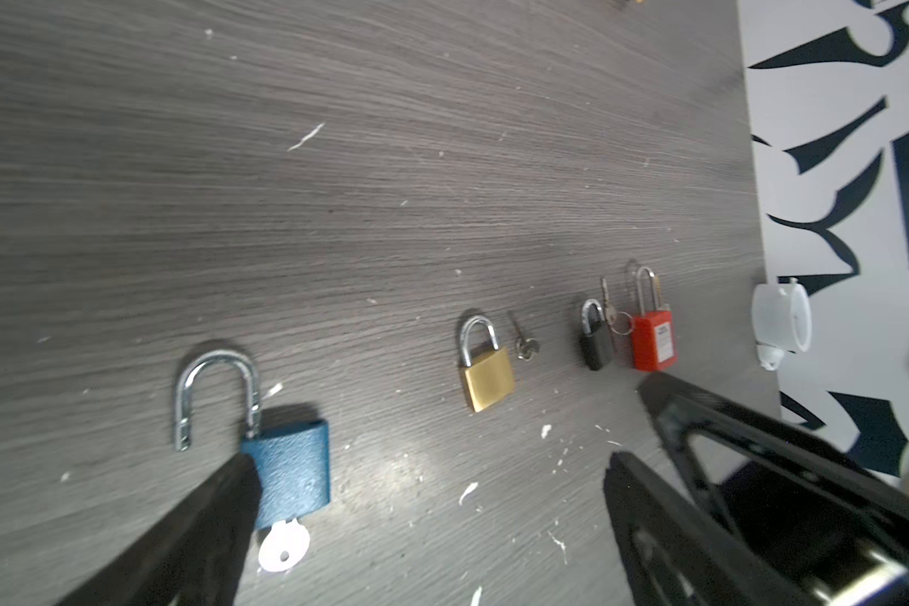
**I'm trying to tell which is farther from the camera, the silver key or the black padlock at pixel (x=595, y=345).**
The black padlock

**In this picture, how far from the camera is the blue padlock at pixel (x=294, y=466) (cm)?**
16.1 centimetres

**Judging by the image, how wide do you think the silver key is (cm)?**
1.9 centimetres

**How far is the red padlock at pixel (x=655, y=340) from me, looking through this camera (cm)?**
32.3 centimetres

